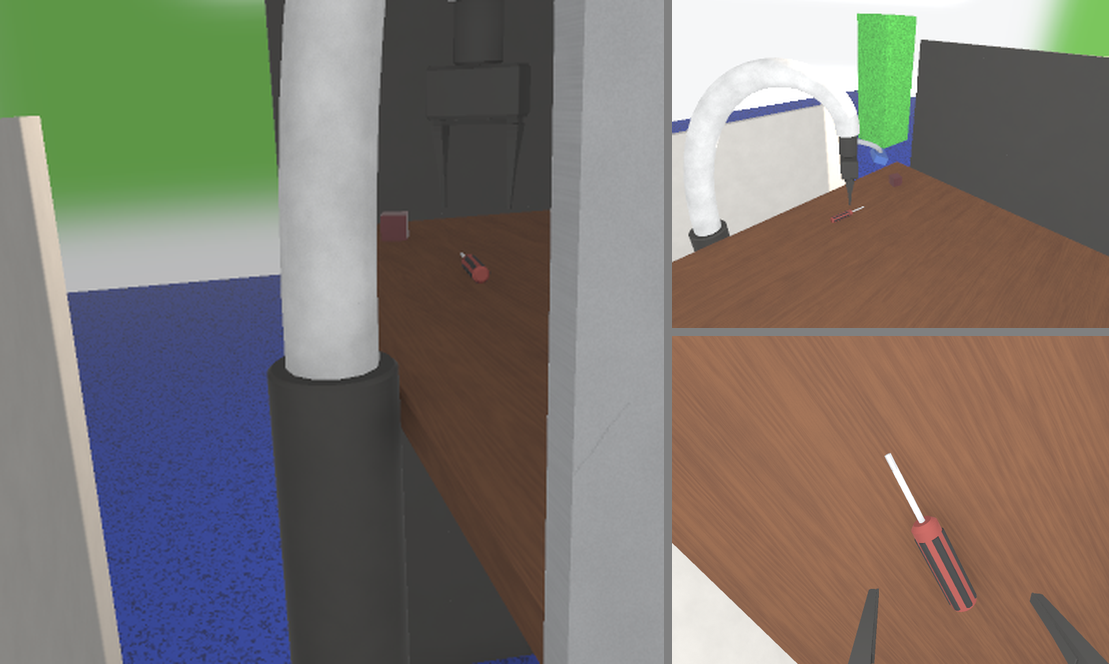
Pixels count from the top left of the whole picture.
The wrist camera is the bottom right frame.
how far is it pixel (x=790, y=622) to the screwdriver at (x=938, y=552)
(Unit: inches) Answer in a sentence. Between pixel (x=790, y=622) and the screwdriver at (x=938, y=552), the distance is 5 in.
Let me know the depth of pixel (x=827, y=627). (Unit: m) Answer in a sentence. Seen from the camera, pixel (x=827, y=627) lies at a depth of 0.23 m.
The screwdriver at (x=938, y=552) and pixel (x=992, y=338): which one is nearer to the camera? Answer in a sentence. Of the screwdriver at (x=938, y=552) and pixel (x=992, y=338), the lower depth value goes to pixel (x=992, y=338).
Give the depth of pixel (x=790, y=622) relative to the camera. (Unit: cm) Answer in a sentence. The z-distance from the camera to pixel (x=790, y=622) is 23 cm.
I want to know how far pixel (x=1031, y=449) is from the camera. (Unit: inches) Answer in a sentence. The depth of pixel (x=1031, y=449) is 7 in.
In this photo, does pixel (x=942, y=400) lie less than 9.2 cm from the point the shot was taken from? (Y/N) N
